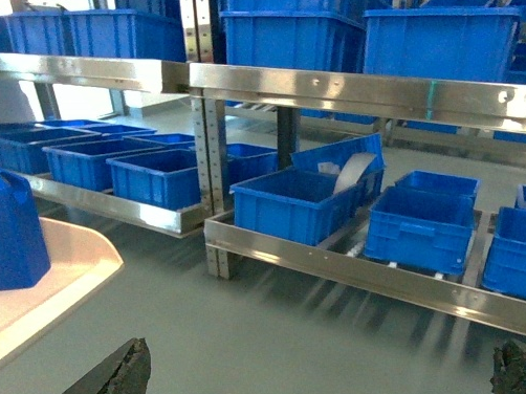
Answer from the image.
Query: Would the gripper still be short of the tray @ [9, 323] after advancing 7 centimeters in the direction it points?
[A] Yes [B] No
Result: A
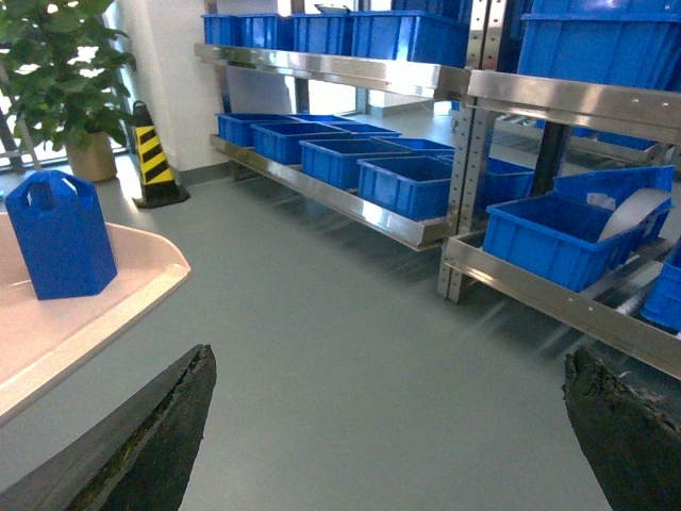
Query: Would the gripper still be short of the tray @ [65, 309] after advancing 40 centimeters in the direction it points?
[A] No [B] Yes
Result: A
